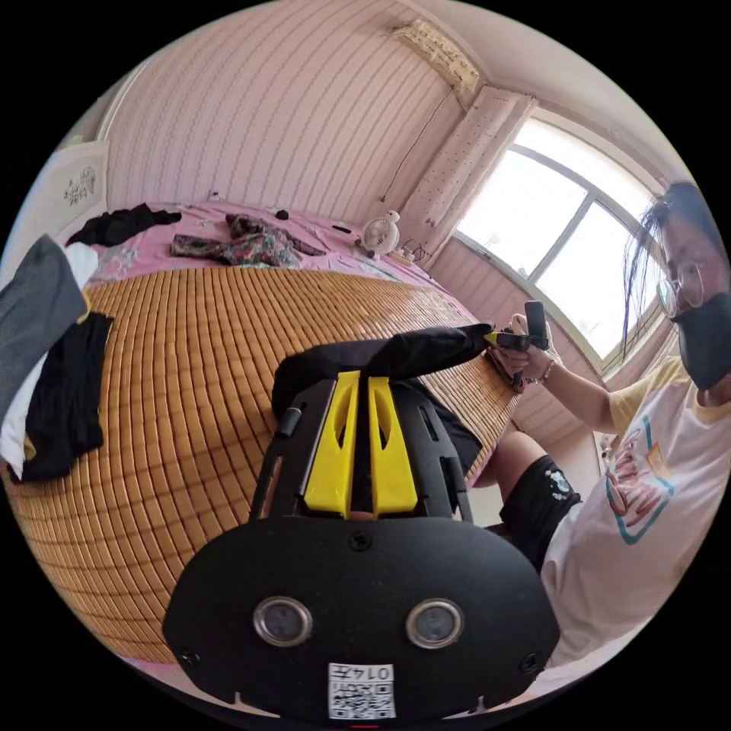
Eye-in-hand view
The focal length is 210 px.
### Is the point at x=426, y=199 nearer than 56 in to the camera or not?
No.

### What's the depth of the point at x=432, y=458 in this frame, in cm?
7 cm.

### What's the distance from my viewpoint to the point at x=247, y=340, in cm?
It's 42 cm away.

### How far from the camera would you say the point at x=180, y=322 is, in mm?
It's 362 mm away.

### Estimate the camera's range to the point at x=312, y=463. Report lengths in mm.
71 mm or so.

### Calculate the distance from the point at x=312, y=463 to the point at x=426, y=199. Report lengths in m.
Estimated: 2.63 m.

